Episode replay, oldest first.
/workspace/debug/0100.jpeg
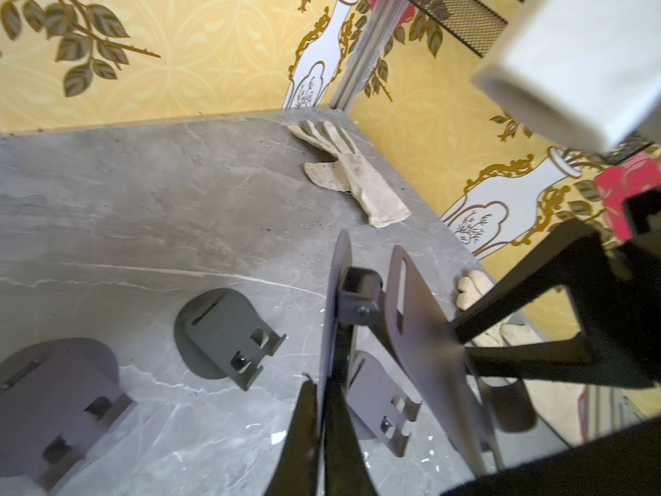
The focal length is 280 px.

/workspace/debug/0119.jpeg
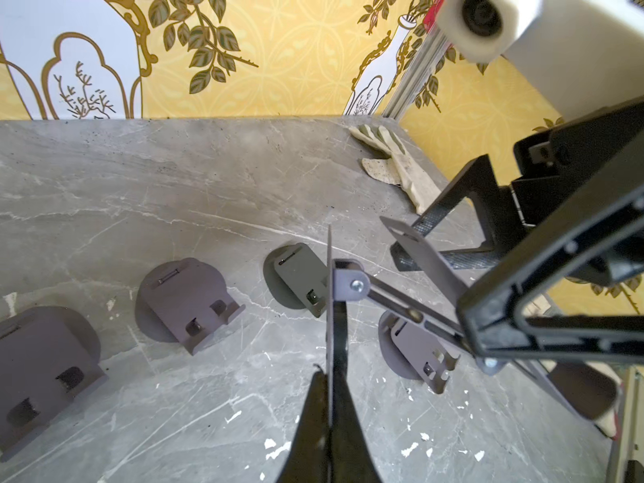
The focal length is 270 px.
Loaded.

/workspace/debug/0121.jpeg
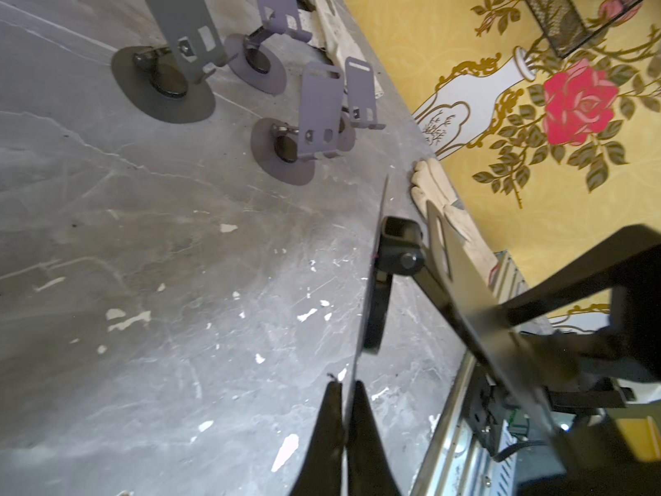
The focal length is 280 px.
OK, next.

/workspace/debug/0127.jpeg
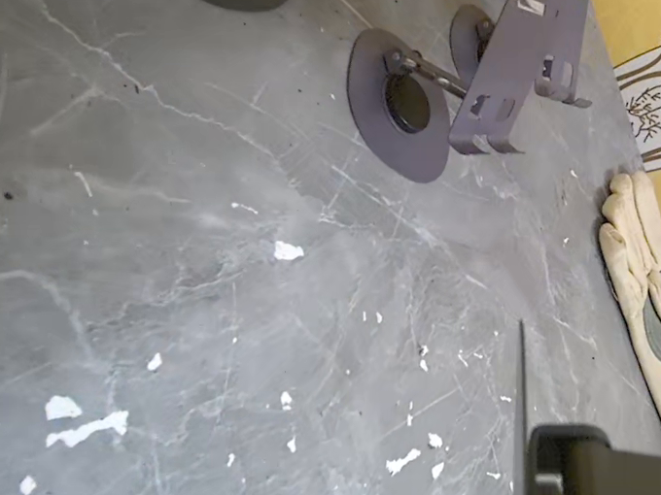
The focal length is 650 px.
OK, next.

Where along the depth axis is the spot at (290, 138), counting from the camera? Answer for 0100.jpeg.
51.0 cm, roughly.
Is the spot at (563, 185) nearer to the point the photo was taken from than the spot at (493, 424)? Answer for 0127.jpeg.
No
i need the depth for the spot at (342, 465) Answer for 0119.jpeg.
Depth: 5.9 cm.
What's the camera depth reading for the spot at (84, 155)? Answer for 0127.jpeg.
25.3 cm, roughly.
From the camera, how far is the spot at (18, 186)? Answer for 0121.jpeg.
Looks like 18.3 cm.
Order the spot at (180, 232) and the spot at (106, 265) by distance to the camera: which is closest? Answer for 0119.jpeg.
The spot at (106, 265) is nearer the lens.
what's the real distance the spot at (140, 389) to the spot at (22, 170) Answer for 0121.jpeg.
Best guess: 15.5 cm.
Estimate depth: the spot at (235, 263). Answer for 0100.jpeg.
The spot at (235, 263) sits about 32.4 cm away.
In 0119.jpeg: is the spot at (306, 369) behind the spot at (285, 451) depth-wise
Yes
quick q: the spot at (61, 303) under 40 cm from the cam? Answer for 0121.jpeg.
Yes
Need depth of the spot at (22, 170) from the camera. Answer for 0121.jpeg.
It's about 18.7 cm away.
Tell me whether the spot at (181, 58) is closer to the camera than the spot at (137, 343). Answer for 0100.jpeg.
No
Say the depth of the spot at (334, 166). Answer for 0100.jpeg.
It's roughly 49.0 cm from the lens.
